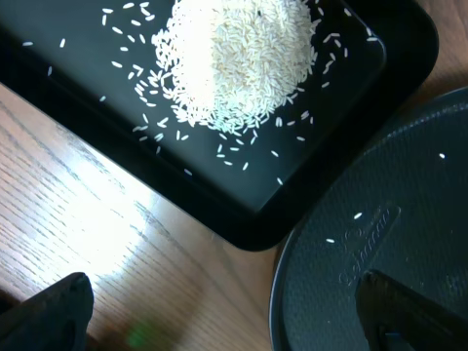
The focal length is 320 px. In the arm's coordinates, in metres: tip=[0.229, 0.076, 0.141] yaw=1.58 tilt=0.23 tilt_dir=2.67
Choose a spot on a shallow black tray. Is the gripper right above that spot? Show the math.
Shallow black tray: at (250, 209)
Going straight down, the gripper lands at: (202, 171)
Gap right in the picture: about 0.037 m
Gap up in the picture: about -0.031 m
Picture right, in the arm's axes = (cos(yaw), sin(yaw)) = (cos(1.58), sin(1.58)) = (-0.009, 1.000)
Picture up, in the arm's axes = (-sin(yaw), cos(yaw)) = (-1.000, -0.009)
Move = gap right * picture right + gap up * picture up = 0.037 * (-0.009, 1.000) + (-0.031) * (-1.000, -0.009) = (0.031, 0.037) m
Goal = tip + move = (0.229, 0.076) + (0.031, 0.037) = (0.260, 0.113) m
Distance to move = sqrt(0.031^2 + 0.037^2) = 0.048 m
Lined up (within 0.02 m)? 0.048 >= 0.02, so no
